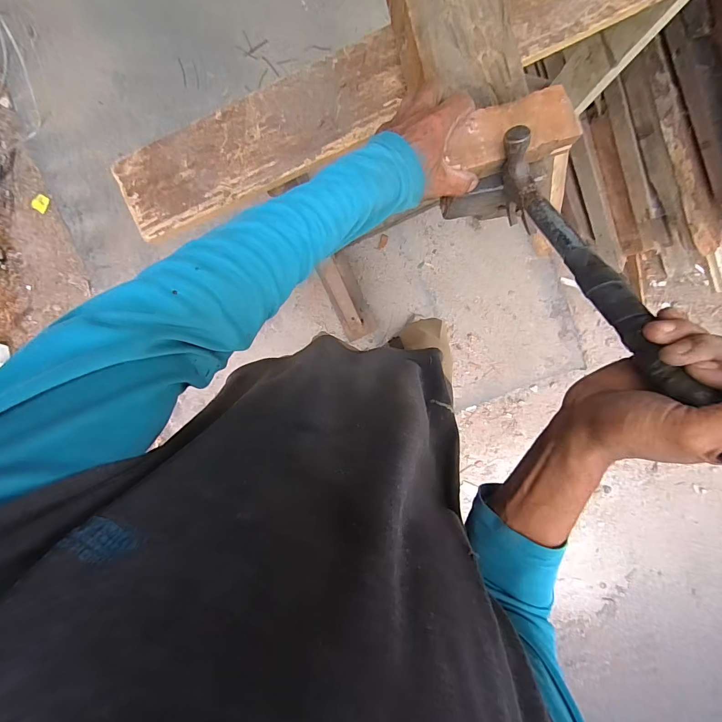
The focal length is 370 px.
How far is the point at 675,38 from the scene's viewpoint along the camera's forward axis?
2.692 ft

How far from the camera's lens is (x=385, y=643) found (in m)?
0.141

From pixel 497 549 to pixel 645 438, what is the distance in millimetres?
168

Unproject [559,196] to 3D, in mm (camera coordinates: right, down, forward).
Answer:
(586, -486, 1077)

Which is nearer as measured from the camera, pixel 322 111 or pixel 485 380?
pixel 322 111

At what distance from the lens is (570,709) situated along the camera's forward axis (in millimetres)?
262

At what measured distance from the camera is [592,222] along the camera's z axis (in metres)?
1.141

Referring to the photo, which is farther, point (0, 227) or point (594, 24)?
point (0, 227)

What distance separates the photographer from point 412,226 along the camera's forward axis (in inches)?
48.45

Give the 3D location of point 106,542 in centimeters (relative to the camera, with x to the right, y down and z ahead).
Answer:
(-9.9, 7.0, 14.2)

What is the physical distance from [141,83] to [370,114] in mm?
1195

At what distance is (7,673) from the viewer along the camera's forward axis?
104 mm

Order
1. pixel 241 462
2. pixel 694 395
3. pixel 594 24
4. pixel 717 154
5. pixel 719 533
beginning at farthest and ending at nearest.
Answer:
pixel 719 533, pixel 717 154, pixel 594 24, pixel 694 395, pixel 241 462

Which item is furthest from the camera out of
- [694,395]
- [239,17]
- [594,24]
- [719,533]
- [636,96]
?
[719,533]

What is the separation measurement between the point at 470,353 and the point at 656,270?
2.230 feet

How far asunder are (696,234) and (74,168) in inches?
74.65

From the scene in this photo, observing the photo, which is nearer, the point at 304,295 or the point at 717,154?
the point at 717,154

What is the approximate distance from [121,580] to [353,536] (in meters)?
0.096

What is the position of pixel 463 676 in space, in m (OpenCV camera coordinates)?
(0.044, 0.135, 0.157)

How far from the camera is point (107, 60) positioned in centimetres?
123.9

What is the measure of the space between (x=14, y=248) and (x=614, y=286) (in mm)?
1830

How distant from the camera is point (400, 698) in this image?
0.129m

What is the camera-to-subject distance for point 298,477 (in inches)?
8.21
